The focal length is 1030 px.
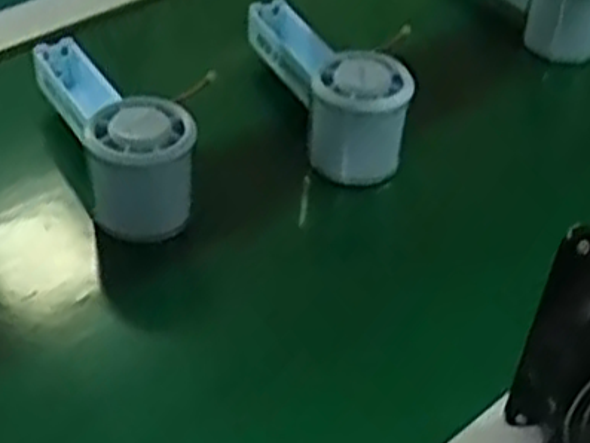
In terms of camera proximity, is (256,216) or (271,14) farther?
(256,216)

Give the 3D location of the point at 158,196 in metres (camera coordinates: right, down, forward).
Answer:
(-0.073, -0.013, 0.543)

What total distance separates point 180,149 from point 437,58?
44.6 centimetres

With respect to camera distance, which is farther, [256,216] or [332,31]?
[332,31]

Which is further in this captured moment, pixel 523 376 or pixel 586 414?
pixel 523 376

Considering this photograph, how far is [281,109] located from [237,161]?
71 mm

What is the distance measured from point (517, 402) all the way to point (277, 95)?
31.4 centimetres

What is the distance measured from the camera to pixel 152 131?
1.730 feet

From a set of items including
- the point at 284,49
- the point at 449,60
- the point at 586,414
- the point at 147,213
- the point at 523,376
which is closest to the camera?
the point at 586,414

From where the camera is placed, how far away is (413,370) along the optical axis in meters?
0.737

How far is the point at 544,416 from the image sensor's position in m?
0.442

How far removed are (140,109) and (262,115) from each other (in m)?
0.180

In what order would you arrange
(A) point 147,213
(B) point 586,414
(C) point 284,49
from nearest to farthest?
(B) point 586,414 → (A) point 147,213 → (C) point 284,49

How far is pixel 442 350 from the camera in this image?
716mm

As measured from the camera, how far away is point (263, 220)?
2.470 ft

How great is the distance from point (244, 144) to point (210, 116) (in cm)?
3.6

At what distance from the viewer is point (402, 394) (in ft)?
2.489

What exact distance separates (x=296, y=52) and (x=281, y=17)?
0.036 metres

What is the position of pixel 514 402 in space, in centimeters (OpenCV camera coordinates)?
(9.7, 7.9, 45.1)

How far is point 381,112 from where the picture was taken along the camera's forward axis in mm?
567

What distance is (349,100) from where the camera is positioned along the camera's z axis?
0.565 meters

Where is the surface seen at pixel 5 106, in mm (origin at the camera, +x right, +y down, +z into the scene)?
(-235, -94, 830)

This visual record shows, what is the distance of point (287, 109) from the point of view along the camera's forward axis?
0.692 meters
